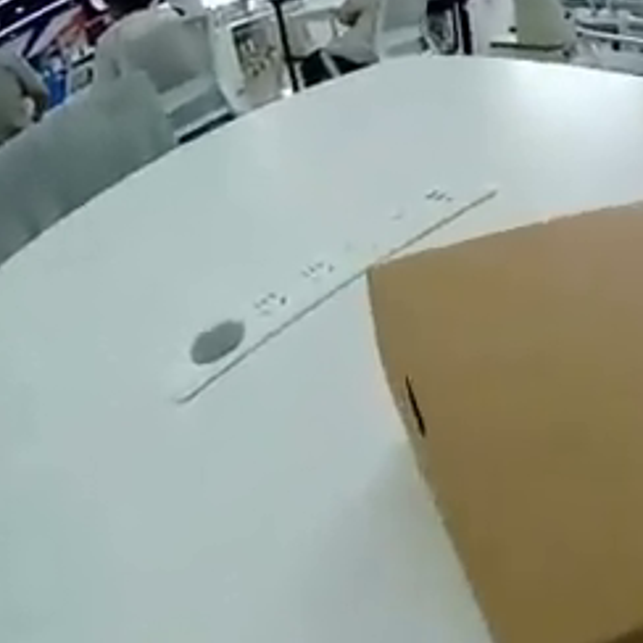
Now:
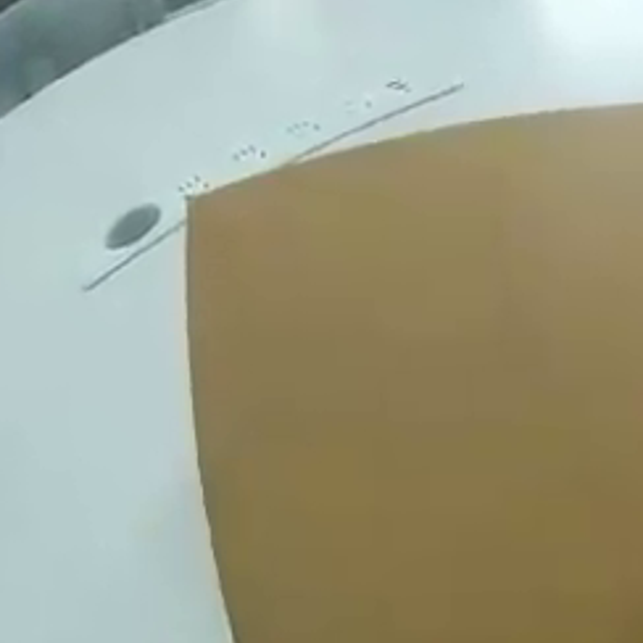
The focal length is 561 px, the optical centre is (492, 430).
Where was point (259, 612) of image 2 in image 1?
[546, 619]
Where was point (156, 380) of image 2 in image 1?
[284, 483]
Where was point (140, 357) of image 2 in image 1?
[260, 463]
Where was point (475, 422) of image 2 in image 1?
out of view
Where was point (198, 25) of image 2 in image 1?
[213, 148]
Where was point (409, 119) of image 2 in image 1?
[458, 228]
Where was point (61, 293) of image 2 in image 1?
[153, 410]
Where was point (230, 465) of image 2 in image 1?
[485, 515]
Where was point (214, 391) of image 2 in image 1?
[448, 461]
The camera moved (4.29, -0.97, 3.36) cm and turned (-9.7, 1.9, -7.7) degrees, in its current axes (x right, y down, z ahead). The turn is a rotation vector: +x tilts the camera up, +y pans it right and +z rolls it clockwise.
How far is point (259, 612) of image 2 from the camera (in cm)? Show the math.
In image 1: (546, 619)
Lens distortion: too large to triangulate
Depth ≈ 8.6 cm
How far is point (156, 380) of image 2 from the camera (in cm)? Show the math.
In image 1: (284, 483)
Lens distortion: too large to triangulate
Depth ≈ 22.0 cm
